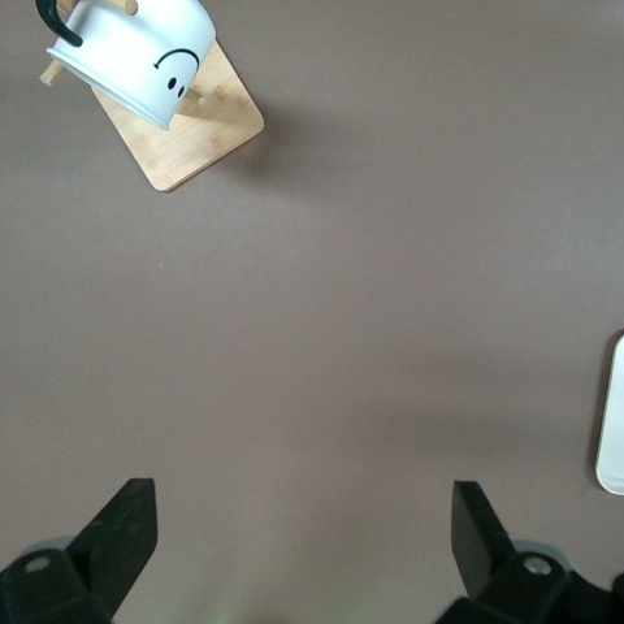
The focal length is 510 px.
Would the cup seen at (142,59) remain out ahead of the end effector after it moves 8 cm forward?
yes
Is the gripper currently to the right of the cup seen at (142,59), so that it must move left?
yes
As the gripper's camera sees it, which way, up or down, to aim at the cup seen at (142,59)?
up
